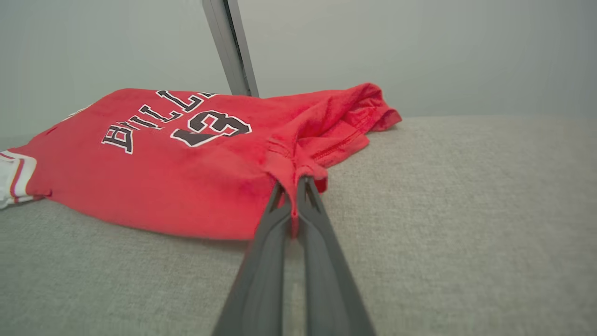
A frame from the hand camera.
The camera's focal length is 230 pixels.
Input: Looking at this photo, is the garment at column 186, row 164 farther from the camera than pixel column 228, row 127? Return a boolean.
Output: false
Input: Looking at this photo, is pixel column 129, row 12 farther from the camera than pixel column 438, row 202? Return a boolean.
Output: true
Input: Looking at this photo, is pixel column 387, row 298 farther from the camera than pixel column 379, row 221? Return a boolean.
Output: false
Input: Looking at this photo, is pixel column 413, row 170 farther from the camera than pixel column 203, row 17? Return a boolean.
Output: false
